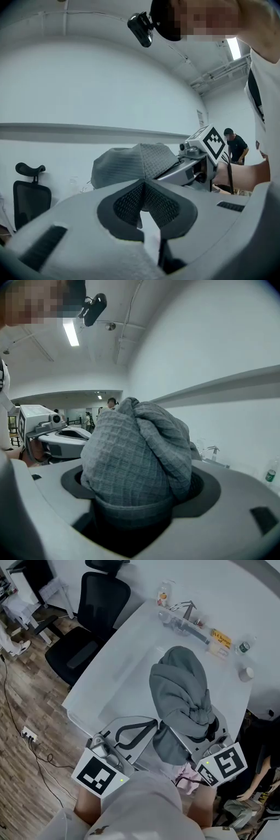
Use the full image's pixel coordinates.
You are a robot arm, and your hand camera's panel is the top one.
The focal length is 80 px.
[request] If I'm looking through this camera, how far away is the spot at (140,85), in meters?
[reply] 1.039 meters.
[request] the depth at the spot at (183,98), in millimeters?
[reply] 1596 millimeters.
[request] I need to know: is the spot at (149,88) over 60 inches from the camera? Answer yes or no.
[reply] No.
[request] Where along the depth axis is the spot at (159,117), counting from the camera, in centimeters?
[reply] 111.4 centimeters.
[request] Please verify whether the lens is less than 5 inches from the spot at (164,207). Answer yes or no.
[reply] Yes.
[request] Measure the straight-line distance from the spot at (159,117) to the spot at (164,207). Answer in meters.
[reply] 1.140 meters.
